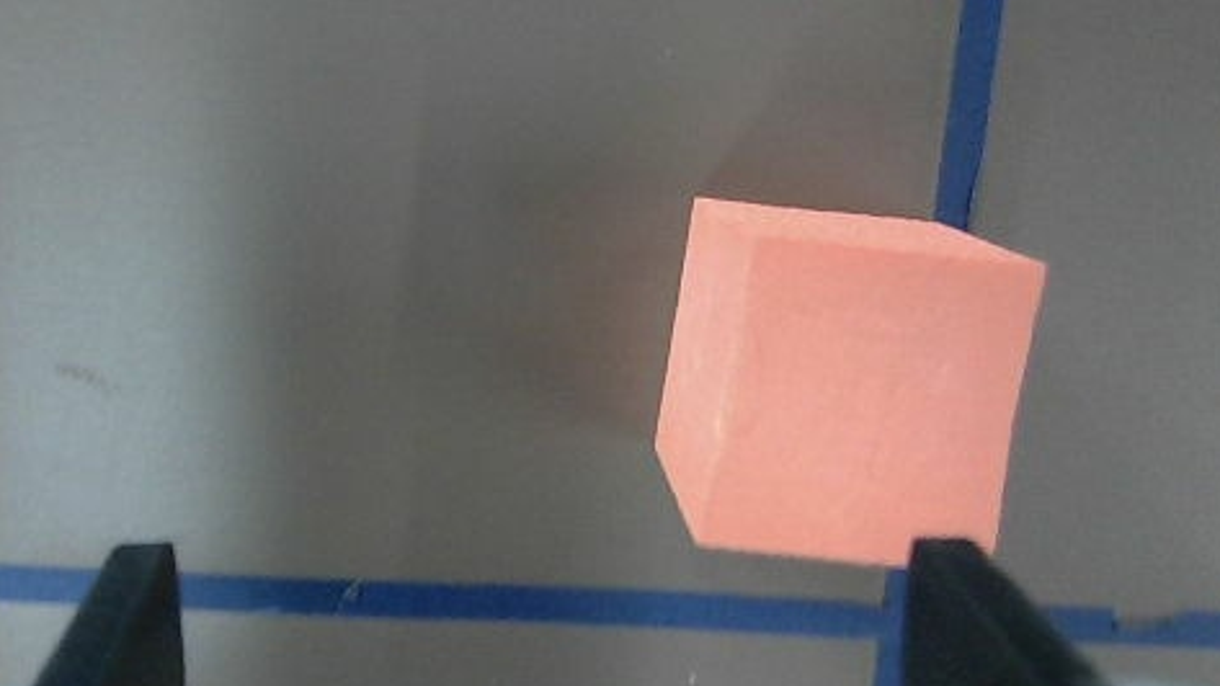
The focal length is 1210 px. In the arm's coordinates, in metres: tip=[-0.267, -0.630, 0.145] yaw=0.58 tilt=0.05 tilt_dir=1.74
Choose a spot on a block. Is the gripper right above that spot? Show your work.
Block: at (852, 416)
Going straight down, the gripper lands at: (501, 348)
Error right in the picture: about 0.067 m
Error up in the picture: about -0.001 m
Picture right, in the arm's axes = (cos(yaw), sin(yaw)) = (cos(0.58), sin(0.58)) = (0.836, 0.548)
Picture up, in the arm's axes = (-sin(yaw), cos(yaw)) = (-0.548, 0.836)
Move = error right * picture right + error up * picture up = 0.067 * (0.836, 0.548) + (-0.001) * (-0.548, 0.836) = (0.057, 0.036) m
New position = tip + move = (-0.267, -0.630) + (0.057, 0.036) = (-0.210, -0.594) m
Length of the move = sqrt(0.057^2 + 0.036^2) = 0.067 m
Lined up (within 0.02 m)? 0.067 >= 0.02, so no
